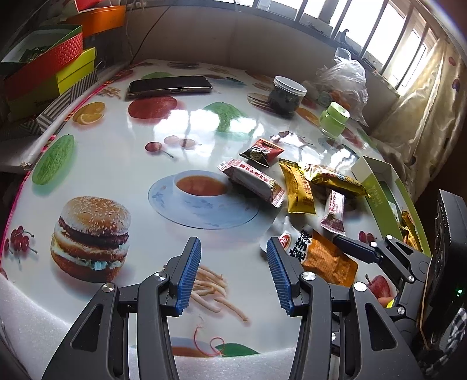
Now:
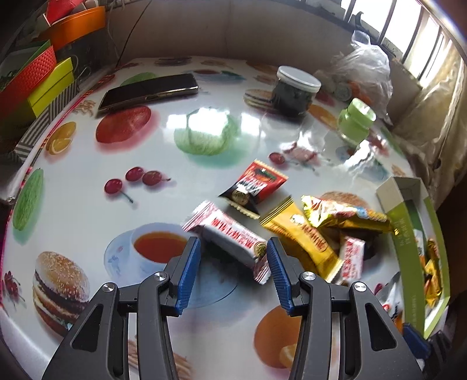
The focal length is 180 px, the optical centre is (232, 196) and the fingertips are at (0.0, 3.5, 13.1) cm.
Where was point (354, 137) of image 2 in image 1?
[332, 132]
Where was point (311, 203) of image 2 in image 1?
[304, 167]
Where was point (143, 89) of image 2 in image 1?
[166, 83]
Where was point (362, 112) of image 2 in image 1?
[339, 111]
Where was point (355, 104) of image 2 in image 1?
[334, 105]
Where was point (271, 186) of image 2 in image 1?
[275, 152]
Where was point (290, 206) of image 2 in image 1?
[289, 165]
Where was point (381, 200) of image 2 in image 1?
[355, 175]
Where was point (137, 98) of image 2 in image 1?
[162, 89]
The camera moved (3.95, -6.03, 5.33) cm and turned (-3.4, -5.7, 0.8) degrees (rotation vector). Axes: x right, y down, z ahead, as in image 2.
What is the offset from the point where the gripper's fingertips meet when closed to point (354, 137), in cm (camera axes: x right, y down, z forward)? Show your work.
Match in image 1: (332, 132)
Lens distortion: too large to triangulate
Depth by eye ≈ 22.4 cm
Right of the camera ≈ 19.2 cm
Down from the camera ≈ -9.3 cm
From the fingertips = (right, down, depth) − fingertips = (19.2, -9.3, 22.4) − (0.0, 3.5, 13.1) = (19.2, -12.8, 9.3) cm
Would the fingertips close on that exact spot? no
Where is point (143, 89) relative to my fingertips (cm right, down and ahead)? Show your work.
Match in image 1: (166, 83)
Lens distortion: too large to triangulate
Depth by eye ≈ 22.1 cm
Right of the camera ≈ -14.1 cm
Down from the camera ≈ -17.0 cm
From the fingertips = (right, down, depth) − fingertips = (-14.1, -17.0, 22.1) − (0.0, 3.5, 13.1) = (-14.1, -20.5, 9.0) cm
Would the fingertips close on that exact spot? no
